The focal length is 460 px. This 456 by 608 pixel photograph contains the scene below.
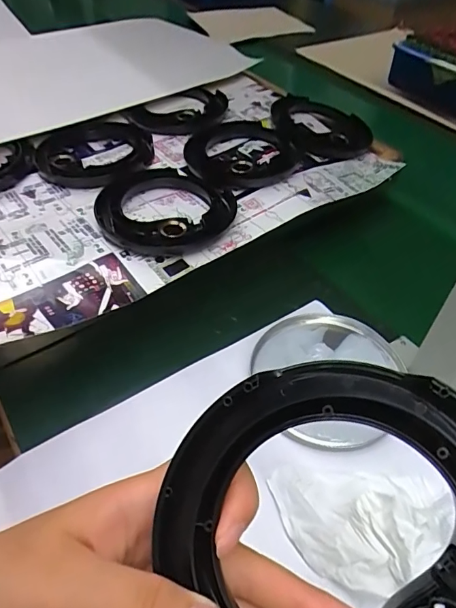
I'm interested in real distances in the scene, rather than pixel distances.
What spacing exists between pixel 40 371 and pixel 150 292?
0.126 metres

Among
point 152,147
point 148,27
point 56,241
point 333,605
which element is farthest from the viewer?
point 148,27

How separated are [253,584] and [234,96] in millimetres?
623

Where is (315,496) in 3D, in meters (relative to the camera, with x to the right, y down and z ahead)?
(0.062, 0.137, 0.324)

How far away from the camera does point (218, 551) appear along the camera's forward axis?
0.160 m

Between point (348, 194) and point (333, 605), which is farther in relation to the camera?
point (348, 194)

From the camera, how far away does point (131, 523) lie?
0.573 feet

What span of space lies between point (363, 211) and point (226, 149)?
0.608 feet

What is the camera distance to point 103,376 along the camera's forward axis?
419mm

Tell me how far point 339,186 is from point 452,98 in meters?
0.397

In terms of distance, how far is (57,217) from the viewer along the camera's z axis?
1.475 ft

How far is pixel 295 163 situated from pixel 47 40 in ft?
1.630

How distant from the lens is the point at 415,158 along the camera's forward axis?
773mm

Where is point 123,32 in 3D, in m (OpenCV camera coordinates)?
(-0.168, -0.438, 0.737)

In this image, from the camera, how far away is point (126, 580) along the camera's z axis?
156mm

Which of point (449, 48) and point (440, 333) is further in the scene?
point (449, 48)

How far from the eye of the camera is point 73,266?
1.297 ft

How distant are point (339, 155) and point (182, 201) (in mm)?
210

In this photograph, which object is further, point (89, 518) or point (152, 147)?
point (152, 147)

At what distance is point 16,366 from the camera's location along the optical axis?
0.404m

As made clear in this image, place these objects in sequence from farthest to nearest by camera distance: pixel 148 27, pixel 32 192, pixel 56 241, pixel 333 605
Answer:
pixel 148 27 > pixel 32 192 > pixel 56 241 > pixel 333 605

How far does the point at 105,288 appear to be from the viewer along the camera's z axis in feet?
1.252

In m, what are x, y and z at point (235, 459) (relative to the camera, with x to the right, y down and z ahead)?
(0.003, 0.057, 0.167)
